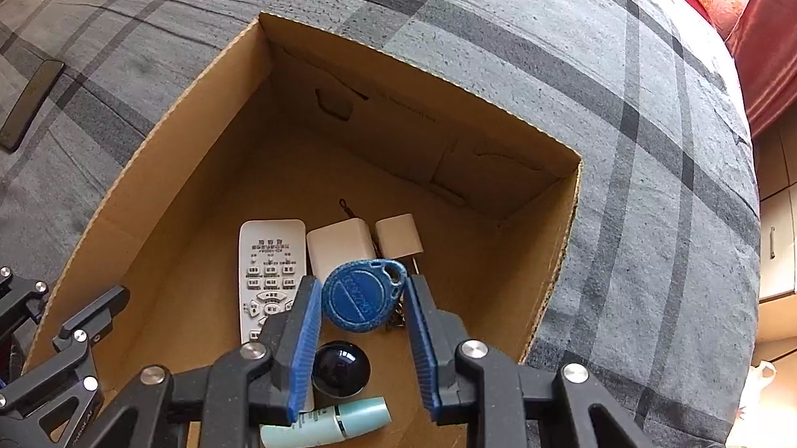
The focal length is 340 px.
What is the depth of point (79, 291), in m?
0.134
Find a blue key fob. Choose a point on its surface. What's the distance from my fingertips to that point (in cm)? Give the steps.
Where the fingertips would meet: pixel (366, 291), depth ≈ 12.9 cm
Blue key fob: pixel (362, 292), depth ≈ 11.9 cm
Ahead = object depth - fingertip depth = 11.9 - 12.9 = -1.0 cm
Right of the fingertips ≈ -0.2 cm
Down from the fingertips ≈ -0.3 cm
Distance = √(ahead² + right² + down²) = √((-1.0)² + (-0.2)² + (-0.3)²) = 1.1 cm
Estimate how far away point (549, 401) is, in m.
0.062
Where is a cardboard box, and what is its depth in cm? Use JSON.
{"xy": [300, 119], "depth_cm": 27.0}
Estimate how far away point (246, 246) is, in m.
0.221
